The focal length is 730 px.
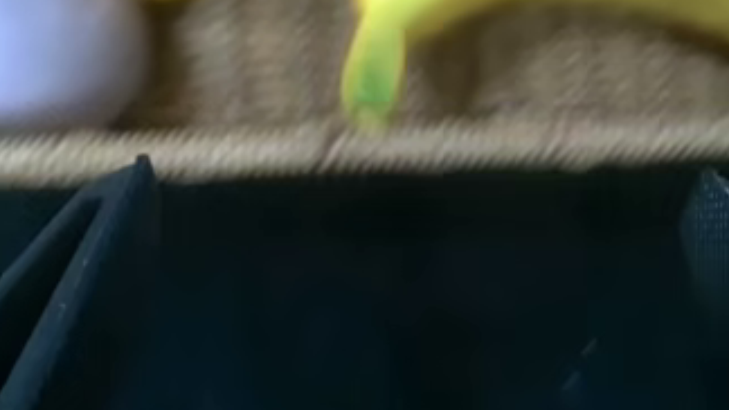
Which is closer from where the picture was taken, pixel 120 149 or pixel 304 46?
pixel 120 149

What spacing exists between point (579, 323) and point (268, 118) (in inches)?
4.94

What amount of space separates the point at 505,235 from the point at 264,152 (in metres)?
0.10

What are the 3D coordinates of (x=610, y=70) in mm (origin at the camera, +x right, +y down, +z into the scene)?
(82, -44, 243)

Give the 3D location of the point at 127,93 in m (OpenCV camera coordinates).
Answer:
(-0.071, -0.033, 0.220)

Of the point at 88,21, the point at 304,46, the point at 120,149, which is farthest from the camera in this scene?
the point at 304,46

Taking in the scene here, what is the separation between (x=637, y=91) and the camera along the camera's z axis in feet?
0.80

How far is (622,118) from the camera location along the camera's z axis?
0.24 m

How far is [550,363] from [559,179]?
63mm

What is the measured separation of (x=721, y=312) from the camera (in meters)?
0.12

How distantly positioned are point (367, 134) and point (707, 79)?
133mm

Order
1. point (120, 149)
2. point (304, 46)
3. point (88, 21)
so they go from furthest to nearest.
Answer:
point (304, 46), point (88, 21), point (120, 149)

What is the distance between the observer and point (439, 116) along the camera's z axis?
0.24 metres

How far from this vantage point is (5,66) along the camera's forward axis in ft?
0.63

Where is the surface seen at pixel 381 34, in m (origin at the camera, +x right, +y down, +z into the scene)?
(0.005, -0.045, 0.196)

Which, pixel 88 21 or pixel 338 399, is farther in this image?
pixel 338 399

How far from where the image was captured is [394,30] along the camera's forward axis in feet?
0.64

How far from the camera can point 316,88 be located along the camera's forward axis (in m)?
0.24

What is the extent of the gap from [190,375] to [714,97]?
200 mm

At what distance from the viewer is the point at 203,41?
240 millimetres

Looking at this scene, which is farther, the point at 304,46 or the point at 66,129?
the point at 304,46

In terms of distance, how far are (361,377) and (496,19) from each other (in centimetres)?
12.8

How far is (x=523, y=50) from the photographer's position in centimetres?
24.3
